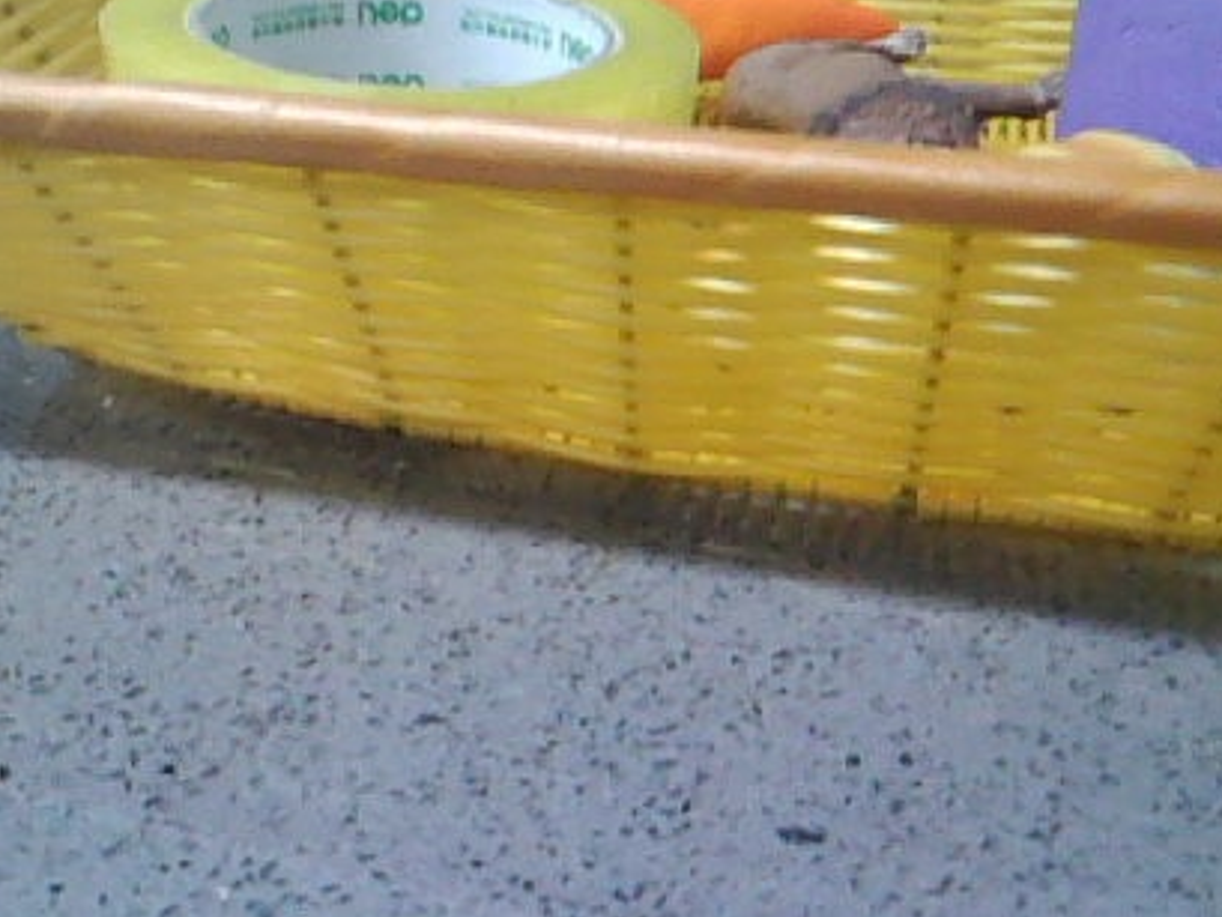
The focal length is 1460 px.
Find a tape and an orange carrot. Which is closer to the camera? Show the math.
Tape: pixel (255, 34), depth ≈ 29.9 cm
Orange carrot: pixel (769, 19), depth ≈ 38.3 cm
Compare the depths: 29.9 < 38.3
Closer to the camera: tape
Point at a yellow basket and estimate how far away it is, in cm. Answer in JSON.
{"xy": [1193, 359], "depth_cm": 20.1}
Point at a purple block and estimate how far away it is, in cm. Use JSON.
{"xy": [1205, 64], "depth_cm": 31.0}
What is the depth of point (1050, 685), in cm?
22.2
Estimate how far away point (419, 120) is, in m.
0.194
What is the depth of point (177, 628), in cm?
22.4
